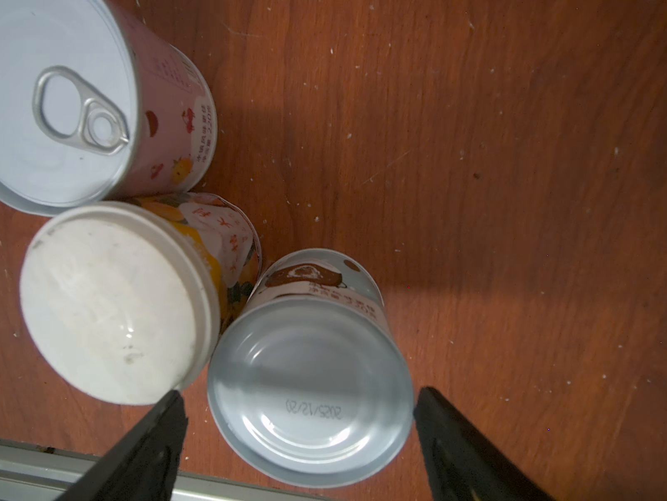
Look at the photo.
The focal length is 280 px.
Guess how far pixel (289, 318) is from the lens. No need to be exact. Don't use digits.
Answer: ninety-three millimetres
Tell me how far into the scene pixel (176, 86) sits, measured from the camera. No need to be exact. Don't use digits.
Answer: one hundred two millimetres
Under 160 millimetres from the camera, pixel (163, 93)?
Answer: yes
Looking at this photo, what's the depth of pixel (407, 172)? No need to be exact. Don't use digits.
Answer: one hundred forty-three millimetres
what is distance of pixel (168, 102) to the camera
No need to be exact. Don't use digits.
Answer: ninety-five millimetres
